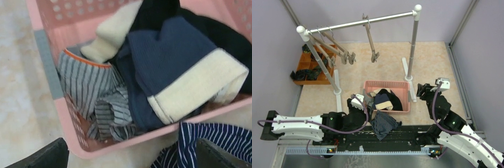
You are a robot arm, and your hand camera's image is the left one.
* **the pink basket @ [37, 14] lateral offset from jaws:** left 100 mm
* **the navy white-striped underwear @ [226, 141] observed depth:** 260 mm
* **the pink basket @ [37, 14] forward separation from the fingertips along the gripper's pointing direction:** 161 mm
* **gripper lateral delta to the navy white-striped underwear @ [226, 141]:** right 103 mm
